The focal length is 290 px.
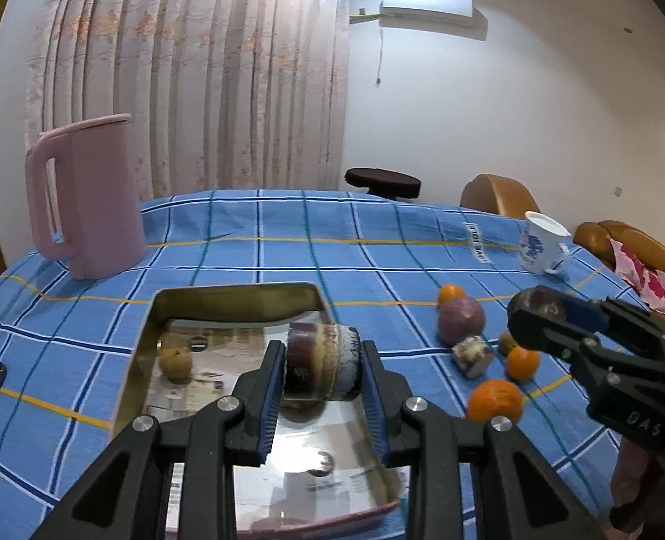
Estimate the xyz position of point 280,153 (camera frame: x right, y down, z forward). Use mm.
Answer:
(-328, -756, 1745)

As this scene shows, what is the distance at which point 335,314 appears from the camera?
0.973ft

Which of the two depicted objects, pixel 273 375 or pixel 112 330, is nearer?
pixel 273 375

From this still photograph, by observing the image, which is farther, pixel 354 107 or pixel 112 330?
pixel 354 107

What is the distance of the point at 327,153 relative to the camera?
2.321 m

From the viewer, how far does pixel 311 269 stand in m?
0.376

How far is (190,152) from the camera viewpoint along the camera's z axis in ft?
3.594

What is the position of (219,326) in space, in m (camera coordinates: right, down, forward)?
(-0.106, 0.053, 0.252)

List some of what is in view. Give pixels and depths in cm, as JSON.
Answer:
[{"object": "tin", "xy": [232, 294], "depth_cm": 24.5}]

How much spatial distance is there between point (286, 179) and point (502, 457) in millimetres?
1997

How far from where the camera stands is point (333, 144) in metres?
2.400

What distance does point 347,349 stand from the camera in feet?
0.362

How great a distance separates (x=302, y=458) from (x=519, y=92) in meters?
2.925

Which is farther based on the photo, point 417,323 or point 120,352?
point 417,323

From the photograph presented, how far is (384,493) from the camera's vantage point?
0.445 ft

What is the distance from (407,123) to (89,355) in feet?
8.990

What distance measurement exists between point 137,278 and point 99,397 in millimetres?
190

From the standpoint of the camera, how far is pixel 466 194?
1.930m
